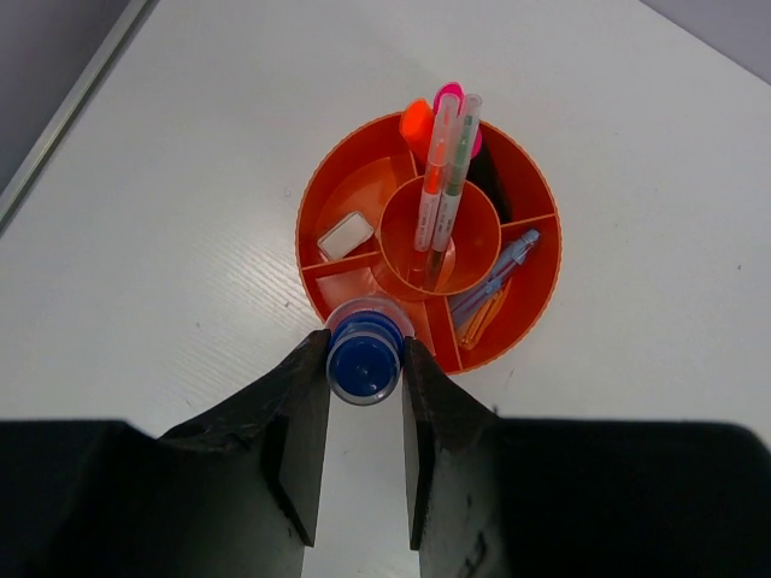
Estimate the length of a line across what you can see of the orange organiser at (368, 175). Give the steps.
Physical size ~ 14.9 cm
Edges: (309, 181), (554, 285)
Size in the image = sqrt((554 - 309)**2 + (285 - 181)**2) = 266 px
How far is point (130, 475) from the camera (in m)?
0.04
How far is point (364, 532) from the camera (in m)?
0.34
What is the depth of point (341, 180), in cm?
30.5
